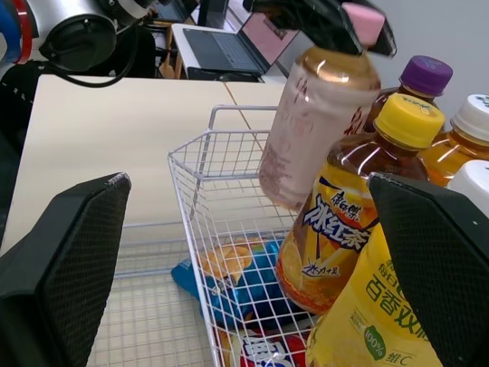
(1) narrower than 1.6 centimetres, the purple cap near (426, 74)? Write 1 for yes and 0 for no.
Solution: 0
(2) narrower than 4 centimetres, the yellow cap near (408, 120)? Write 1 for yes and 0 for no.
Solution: 1
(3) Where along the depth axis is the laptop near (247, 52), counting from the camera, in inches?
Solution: Roughly 49.8 inches.
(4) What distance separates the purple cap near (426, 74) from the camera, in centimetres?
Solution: Roughly 23.7 centimetres.
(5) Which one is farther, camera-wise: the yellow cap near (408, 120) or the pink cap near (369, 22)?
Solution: The pink cap.
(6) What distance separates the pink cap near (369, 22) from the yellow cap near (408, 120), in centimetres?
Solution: Roughly 7.4 centimetres.
